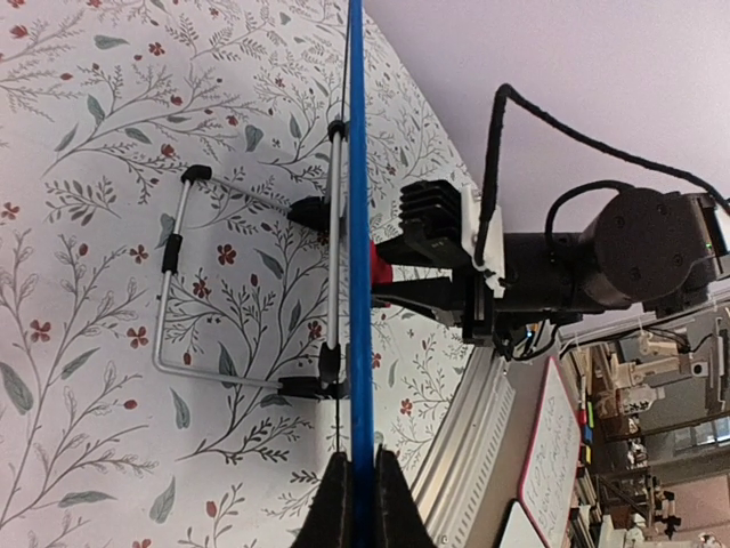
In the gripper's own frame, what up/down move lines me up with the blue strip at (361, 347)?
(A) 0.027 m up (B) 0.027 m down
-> (A) 0.027 m up
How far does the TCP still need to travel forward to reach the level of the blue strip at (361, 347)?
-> 0.018 m.
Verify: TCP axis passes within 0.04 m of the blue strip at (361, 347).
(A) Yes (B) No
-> (A) Yes
